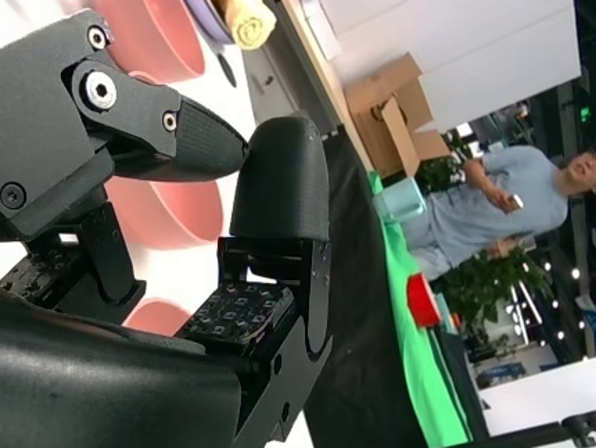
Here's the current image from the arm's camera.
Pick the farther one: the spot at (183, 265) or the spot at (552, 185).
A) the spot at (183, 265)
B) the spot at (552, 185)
B
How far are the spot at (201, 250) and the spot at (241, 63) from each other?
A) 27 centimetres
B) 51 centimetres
B
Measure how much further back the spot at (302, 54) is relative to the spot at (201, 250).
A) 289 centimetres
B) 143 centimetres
B
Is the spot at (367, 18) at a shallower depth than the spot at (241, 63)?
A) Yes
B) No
B
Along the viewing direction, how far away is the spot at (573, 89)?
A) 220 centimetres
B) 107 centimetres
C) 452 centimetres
C
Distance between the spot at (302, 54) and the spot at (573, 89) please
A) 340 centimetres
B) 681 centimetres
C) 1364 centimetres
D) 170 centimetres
A
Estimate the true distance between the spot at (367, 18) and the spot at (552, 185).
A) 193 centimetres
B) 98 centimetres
B
